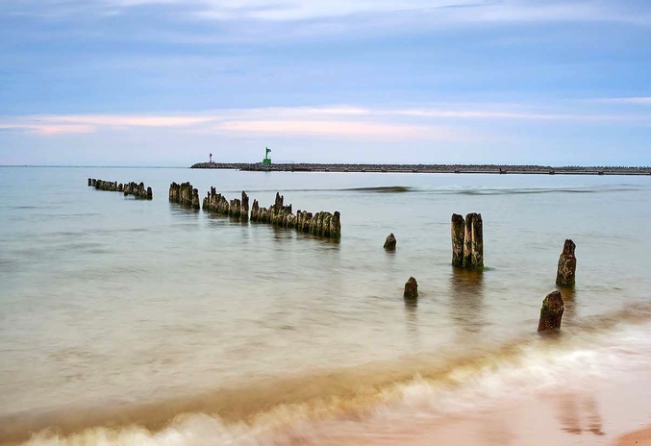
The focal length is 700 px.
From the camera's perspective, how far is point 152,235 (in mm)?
25397

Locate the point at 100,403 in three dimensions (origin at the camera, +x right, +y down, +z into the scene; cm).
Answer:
(-230, 185, 716)

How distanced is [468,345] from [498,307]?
2.97 metres

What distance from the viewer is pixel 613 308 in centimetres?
1207

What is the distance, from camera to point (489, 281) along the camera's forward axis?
15.0 metres

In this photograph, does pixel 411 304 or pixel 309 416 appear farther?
pixel 411 304

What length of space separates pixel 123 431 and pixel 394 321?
5431 millimetres

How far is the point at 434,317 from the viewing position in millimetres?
11218

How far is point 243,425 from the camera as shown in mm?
6497

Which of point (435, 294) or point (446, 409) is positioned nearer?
point (446, 409)

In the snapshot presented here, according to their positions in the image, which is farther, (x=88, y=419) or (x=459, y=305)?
(x=459, y=305)

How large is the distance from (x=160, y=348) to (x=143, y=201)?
39308 mm

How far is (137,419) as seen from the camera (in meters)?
6.67

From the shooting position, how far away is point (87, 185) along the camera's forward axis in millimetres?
77612

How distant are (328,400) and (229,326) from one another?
3.88 m

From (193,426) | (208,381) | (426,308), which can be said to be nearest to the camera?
(193,426)

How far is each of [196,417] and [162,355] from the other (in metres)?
2.51

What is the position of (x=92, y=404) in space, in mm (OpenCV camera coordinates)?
(-2374, 1853, 7140)

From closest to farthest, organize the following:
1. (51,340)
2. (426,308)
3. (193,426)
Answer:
(193,426), (51,340), (426,308)

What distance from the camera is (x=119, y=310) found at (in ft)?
39.5

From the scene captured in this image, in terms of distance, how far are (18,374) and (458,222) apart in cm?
1108

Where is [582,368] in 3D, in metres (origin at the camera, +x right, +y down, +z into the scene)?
(3.03, 1.72, 8.10)

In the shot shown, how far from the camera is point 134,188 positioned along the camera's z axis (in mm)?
53435
